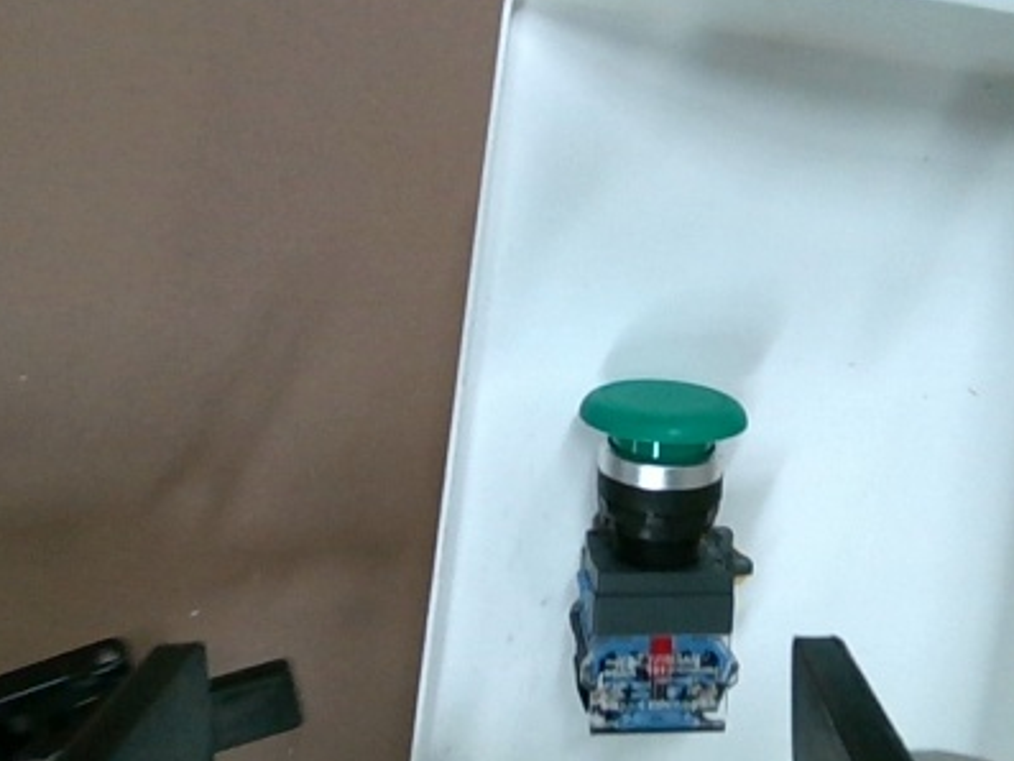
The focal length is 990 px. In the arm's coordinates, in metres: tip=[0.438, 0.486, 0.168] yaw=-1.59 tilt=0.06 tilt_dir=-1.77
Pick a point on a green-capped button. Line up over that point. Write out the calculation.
Green-capped button: pixel (652, 420)
Spot straight below the gripper: (498, 493)
Error right in the image ≈ 0.035 m
Error up in the image ≈ 0.025 m
Image right, in the arm's axes = (cos(yaw), sin(yaw)) = (cos(-1.59), sin(-1.59)) = (-0.019, -1.000)
Image up, in the arm's axes = (-sin(yaw), cos(yaw)) = (1.000, -0.019)
Move = error right × image right + error up × image up = 0.035 × (-0.019, -1.000) + 0.025 × (1.000, -0.019) = (0.024, -0.035) m
Goal = tip + move = (0.438, 0.486) + (0.024, -0.035) = (0.462, 0.451) m
Distance to move = √(0.024² + (-0.035)²) = 0.042 m
Lined up before the move (within 0.02 m)? 0.042 ≥ 0.02, so no
